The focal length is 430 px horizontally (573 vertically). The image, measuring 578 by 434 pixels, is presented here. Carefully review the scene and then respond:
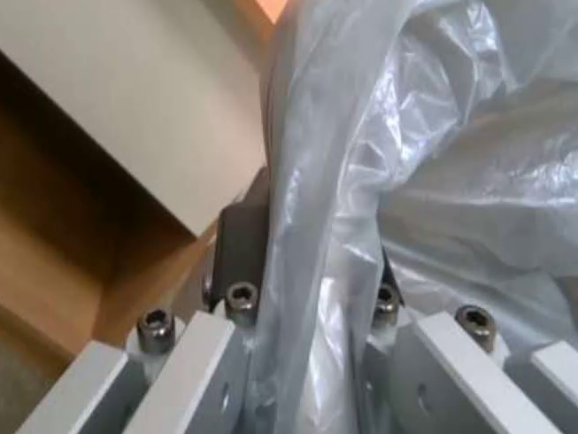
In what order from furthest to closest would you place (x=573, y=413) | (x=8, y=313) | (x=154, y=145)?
(x=8, y=313) → (x=154, y=145) → (x=573, y=413)

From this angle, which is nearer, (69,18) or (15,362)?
(69,18)

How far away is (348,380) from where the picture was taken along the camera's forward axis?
0.325 feet

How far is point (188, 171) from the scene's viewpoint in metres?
0.348

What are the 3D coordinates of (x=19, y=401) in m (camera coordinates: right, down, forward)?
(-0.311, 0.160, 0.469)

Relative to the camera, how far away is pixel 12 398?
0.462 m

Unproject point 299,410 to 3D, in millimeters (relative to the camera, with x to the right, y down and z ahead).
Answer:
(2, 32, 96)

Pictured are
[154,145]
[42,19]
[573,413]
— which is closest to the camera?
[573,413]

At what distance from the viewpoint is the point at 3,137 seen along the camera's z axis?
1.650 ft

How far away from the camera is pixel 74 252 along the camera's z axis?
525mm

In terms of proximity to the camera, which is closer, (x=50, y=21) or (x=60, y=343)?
(x=50, y=21)

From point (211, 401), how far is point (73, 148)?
0.599 meters

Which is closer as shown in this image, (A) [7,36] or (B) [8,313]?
(A) [7,36]

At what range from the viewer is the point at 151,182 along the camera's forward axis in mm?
350

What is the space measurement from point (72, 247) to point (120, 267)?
6.9cm

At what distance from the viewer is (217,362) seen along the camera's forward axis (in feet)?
0.266

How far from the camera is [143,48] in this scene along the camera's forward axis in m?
0.291

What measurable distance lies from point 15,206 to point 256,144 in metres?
0.335

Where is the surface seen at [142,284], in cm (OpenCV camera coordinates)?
(-15.7, 5.4, 44.5)

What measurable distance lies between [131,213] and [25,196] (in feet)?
0.457

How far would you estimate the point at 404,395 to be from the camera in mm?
94

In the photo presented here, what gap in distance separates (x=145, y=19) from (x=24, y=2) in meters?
0.082

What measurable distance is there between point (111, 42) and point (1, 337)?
323mm
